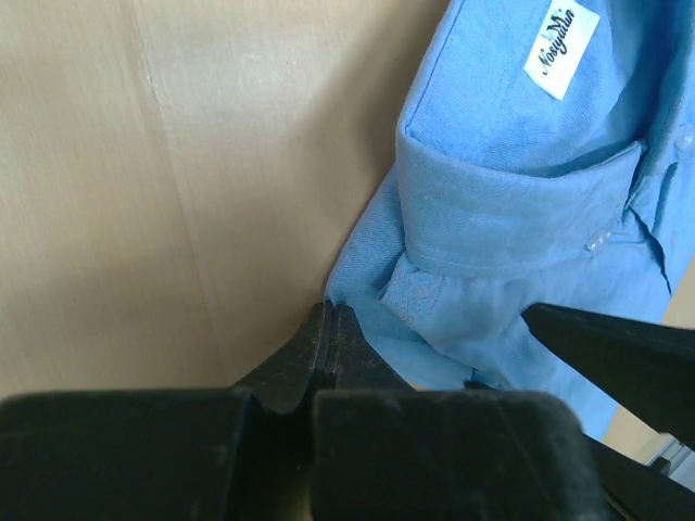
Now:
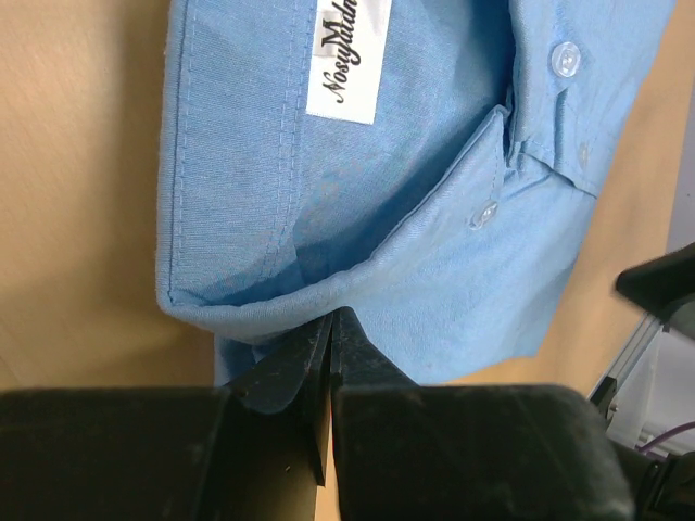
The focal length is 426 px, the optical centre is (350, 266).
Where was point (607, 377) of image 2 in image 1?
[661, 457]
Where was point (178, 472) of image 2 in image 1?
on the gripper
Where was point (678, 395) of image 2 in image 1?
out of view
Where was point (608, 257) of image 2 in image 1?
hidden
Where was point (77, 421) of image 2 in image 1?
on the gripper
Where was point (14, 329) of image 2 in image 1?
[232, 319]
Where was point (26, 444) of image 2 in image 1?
on the gripper
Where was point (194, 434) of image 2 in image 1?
on the gripper
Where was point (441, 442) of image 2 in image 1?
on the gripper
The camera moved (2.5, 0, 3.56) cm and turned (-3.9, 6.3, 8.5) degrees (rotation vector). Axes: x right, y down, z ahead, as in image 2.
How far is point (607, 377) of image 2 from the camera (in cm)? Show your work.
In image 1: (661, 457)
Lens distortion: small
Without the rotation = (661, 457) rotated by (3.9, -6.3, -8.5) degrees = (608, 371)
Disparity in y = 371 - 377 = -6 px, too small to triangulate
Depth ~ 46.7 cm
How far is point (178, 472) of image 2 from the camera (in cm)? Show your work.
In image 1: it moves with the camera, so can't triangulate
Depth ~ 3.0 cm
